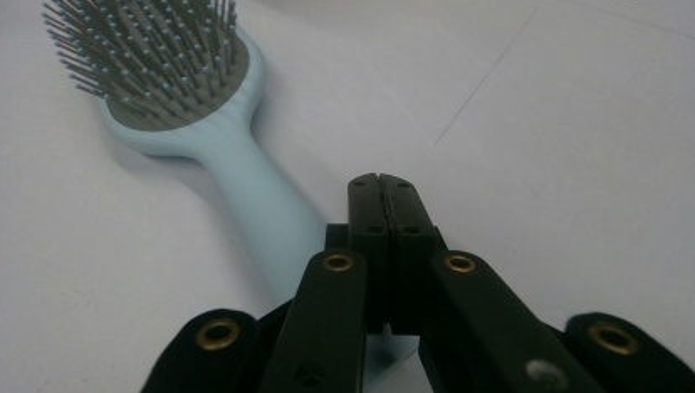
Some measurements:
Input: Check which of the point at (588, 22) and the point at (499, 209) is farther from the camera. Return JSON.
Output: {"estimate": "point at (588, 22)"}
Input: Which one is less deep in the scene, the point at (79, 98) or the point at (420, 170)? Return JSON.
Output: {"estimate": "point at (420, 170)"}
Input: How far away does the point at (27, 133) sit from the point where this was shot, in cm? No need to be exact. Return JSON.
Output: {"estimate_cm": 16}
